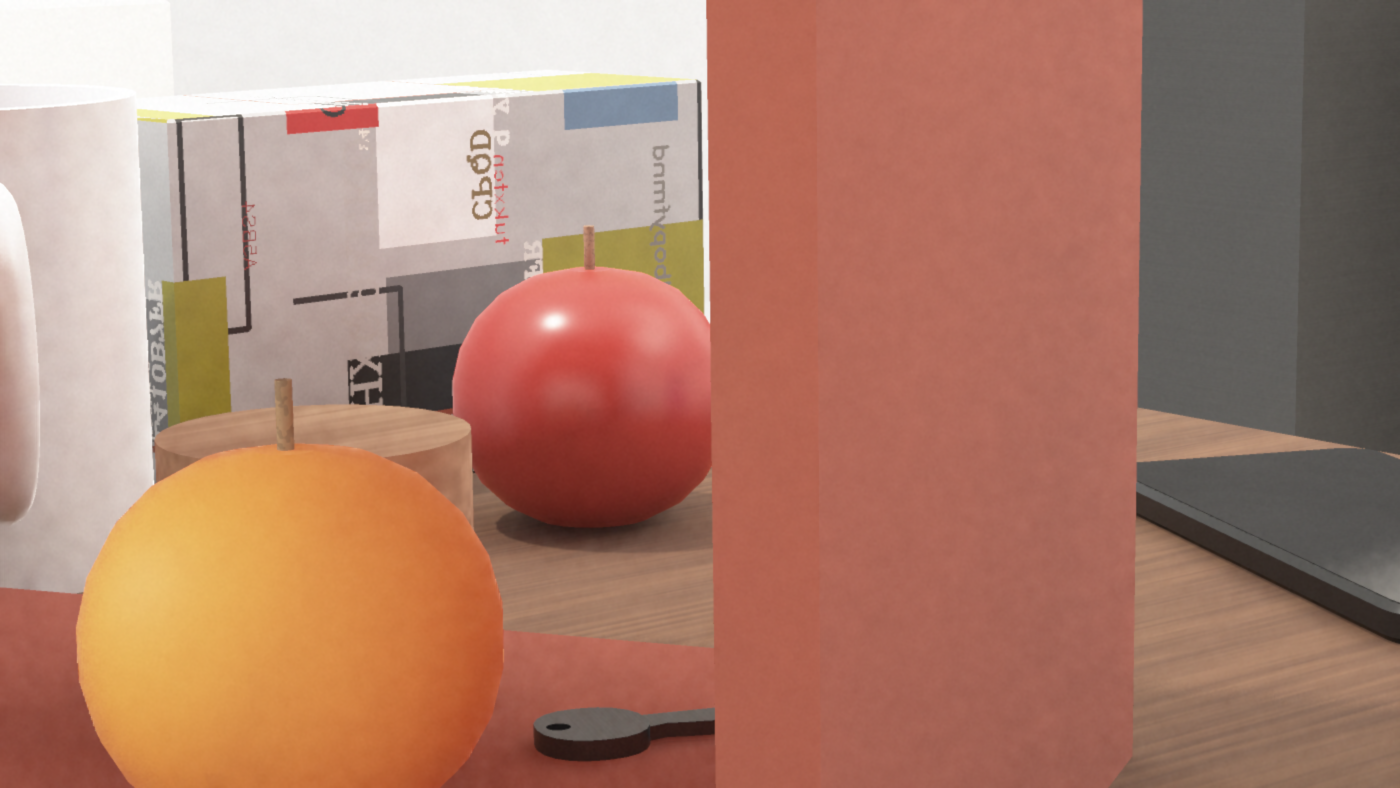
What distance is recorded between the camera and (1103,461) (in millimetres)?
471

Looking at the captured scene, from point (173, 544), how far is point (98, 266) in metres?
0.234

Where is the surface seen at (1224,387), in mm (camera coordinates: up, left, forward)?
(5, -425, 2374)

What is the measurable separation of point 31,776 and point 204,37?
3.114 m

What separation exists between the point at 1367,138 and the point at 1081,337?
194.5cm

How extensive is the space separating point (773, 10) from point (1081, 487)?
0.153 metres

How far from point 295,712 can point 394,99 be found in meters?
0.353

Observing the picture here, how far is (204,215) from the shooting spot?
685mm

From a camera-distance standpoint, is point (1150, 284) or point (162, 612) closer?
point (162, 612)

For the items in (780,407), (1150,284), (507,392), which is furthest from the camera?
(1150,284)

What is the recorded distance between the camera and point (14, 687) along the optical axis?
50.8 cm

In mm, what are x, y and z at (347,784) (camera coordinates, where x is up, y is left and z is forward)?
(-54, 49, 403)

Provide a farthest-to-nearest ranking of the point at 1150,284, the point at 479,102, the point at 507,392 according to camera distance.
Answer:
the point at 1150,284, the point at 479,102, the point at 507,392

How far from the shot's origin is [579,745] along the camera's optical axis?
46.1 centimetres

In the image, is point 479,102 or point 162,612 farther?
point 479,102

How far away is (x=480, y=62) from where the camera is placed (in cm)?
385.4

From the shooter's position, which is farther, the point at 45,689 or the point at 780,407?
the point at 45,689

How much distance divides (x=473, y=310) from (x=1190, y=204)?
67.08 inches

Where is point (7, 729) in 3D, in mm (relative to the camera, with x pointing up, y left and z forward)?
(-55, 114, 483)

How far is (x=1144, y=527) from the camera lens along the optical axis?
0.679 meters

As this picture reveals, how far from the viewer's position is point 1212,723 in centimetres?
52.2

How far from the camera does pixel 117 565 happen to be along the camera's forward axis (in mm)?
409

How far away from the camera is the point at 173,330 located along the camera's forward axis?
2.246 feet
